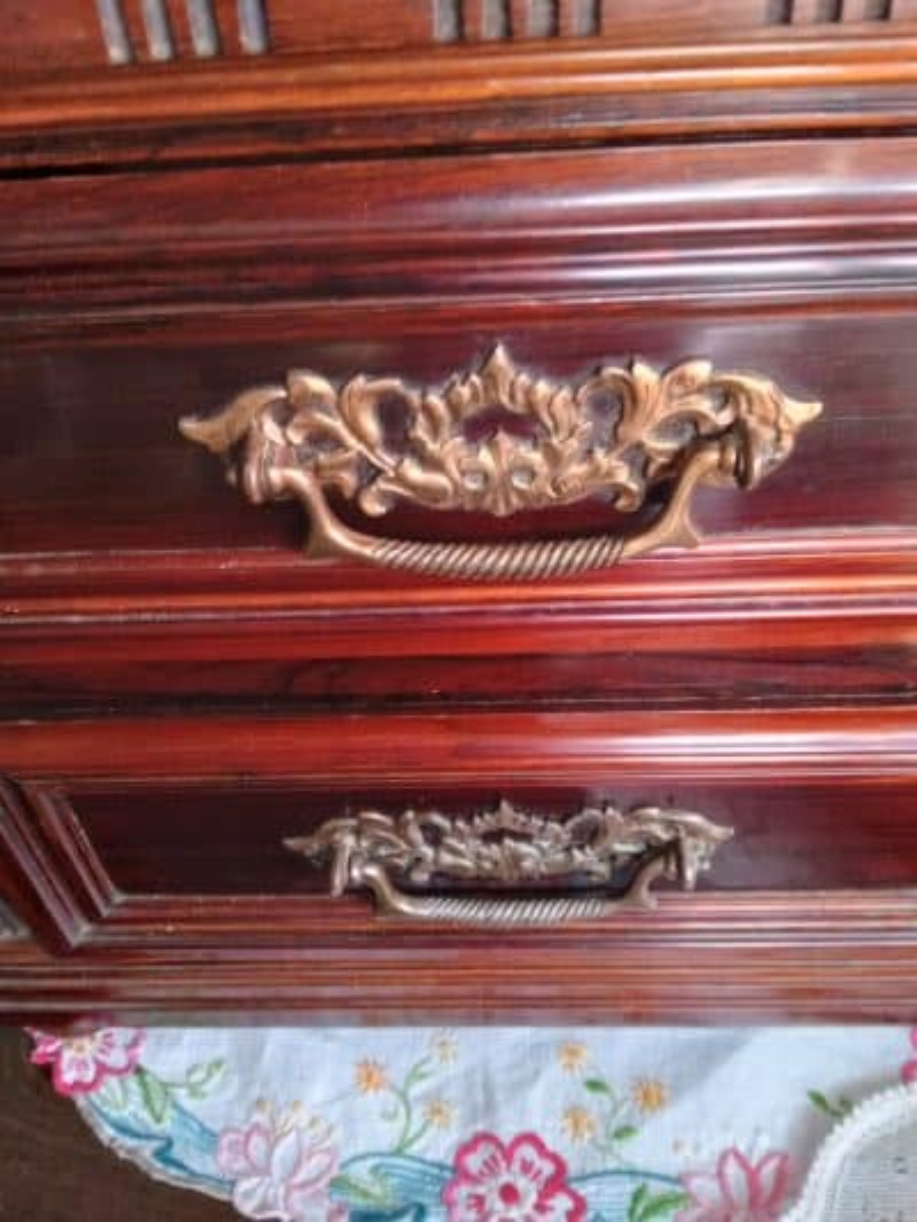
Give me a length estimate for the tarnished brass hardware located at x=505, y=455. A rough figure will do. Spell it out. one hundred thirty-three millimetres
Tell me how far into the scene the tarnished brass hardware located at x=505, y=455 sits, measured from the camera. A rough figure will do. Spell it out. four hundred thirty-five millimetres
